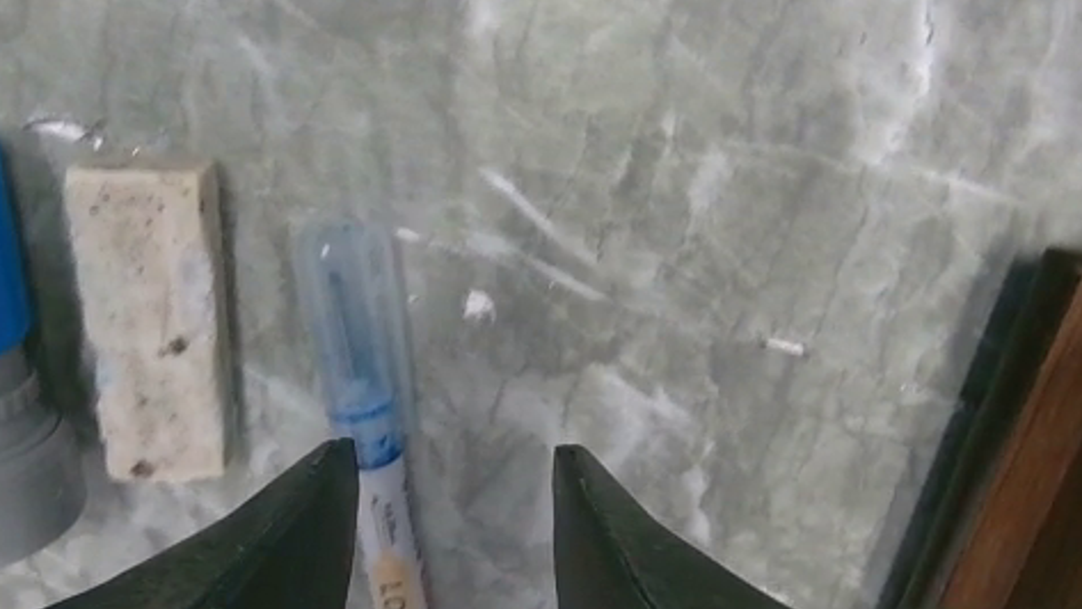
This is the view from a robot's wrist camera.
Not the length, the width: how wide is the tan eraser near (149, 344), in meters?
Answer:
0.023 meters
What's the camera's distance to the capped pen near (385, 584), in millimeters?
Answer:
167 millimeters
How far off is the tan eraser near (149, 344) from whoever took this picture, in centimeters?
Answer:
14.2 centimeters
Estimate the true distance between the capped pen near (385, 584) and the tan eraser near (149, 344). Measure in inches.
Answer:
2.4 inches
